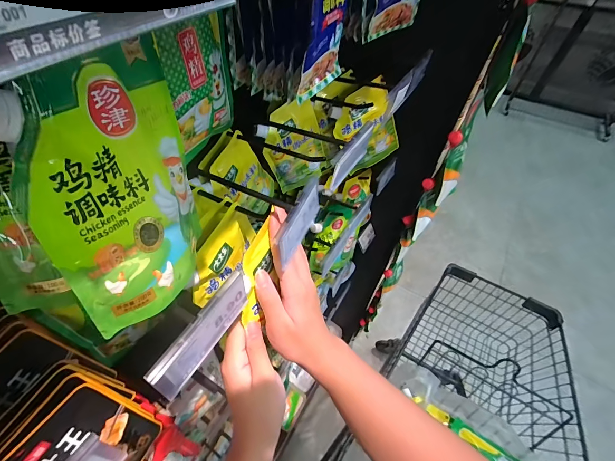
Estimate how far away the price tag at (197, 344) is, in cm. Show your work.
Opposite edges: (249, 281), (155, 390)
True size ≈ 11.5 cm
Size in pixels = √((249 − 155)² + (390 − 281)²) = 144 px
Focal length ≈ 310 px
Depth = focal length × true size / size in pixels = 310 × 11.5 / 144 = 24.8 cm
